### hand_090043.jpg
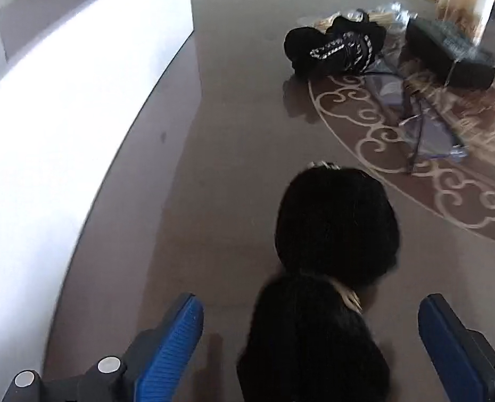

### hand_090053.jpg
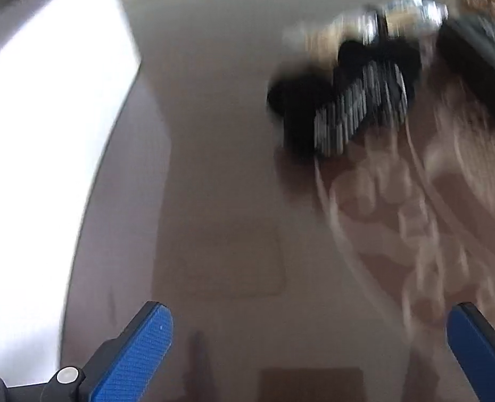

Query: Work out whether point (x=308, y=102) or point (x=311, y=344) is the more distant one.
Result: Point (x=308, y=102)
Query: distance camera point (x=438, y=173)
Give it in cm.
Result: Approx. 15.6 centimetres
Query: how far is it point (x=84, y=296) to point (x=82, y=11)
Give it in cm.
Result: Approx. 15.5 centimetres
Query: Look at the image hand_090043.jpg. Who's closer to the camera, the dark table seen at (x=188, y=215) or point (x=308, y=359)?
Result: Point (x=308, y=359)
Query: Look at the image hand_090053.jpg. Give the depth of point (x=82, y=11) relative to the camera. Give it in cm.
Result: Approx. 14.8 centimetres
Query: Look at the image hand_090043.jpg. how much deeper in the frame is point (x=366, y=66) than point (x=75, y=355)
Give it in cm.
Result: Approx. 12.4 centimetres
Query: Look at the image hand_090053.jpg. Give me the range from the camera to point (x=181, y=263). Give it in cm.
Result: Approx. 15.4 centimetres
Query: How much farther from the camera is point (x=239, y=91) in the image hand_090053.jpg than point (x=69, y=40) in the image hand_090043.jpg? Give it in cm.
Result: 8.0 centimetres
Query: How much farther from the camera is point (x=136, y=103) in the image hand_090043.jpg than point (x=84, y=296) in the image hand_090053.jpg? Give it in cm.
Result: 8.6 centimetres
